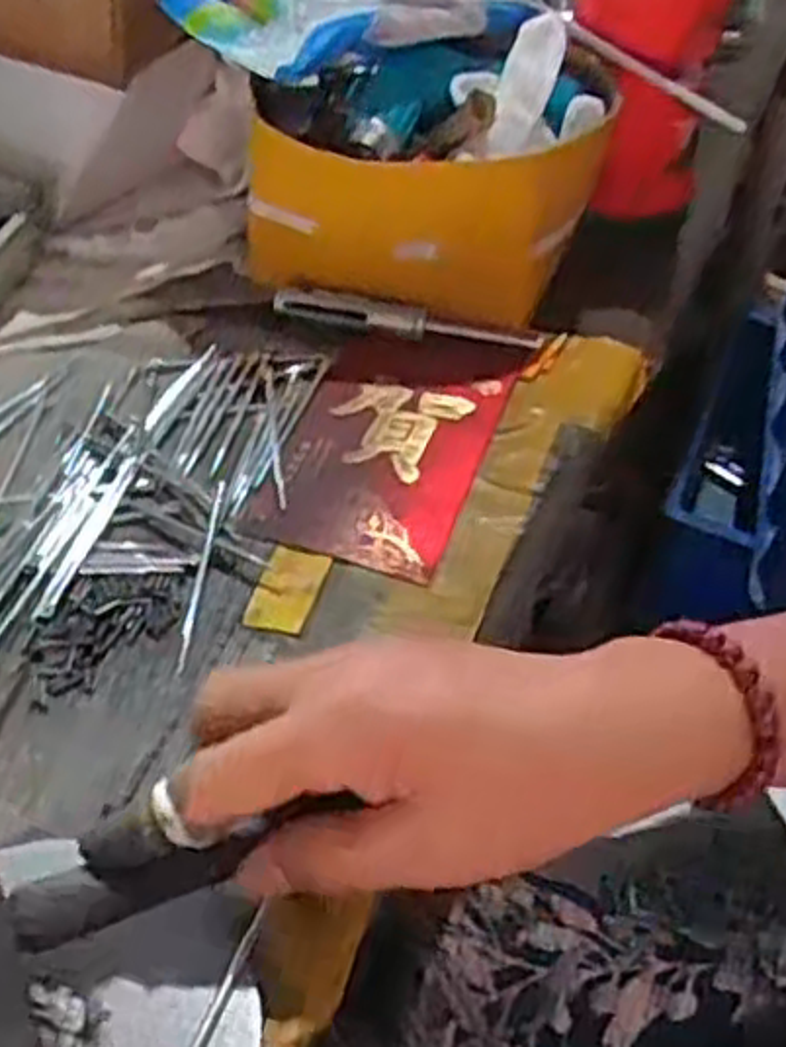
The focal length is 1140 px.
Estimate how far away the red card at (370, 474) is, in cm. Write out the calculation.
Edge pixels: (437, 337), (336, 560)
Real size ≈ 11.3 cm
Size in the image = √((437 − 336)² + (560 − 337)²) = 245 px
Distance from the camera = focal length × real size ÷ size in the image = 1140 × 11.3 ÷ 245 = 52.6 cm
